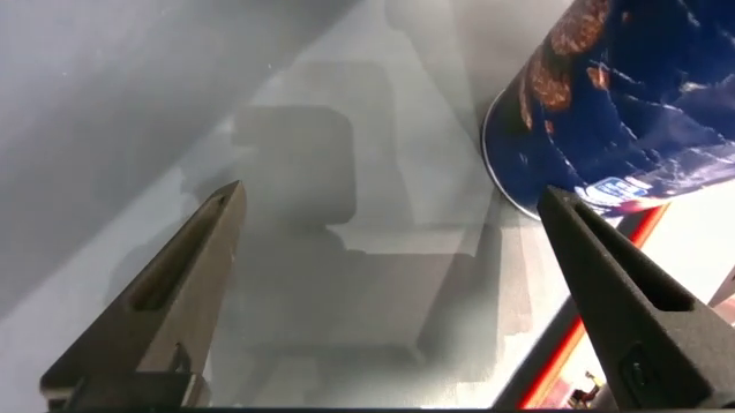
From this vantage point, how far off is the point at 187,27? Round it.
16 centimeters

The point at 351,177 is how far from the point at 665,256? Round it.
13 centimeters

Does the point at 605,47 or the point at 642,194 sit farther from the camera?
the point at 642,194

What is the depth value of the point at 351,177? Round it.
15 centimeters

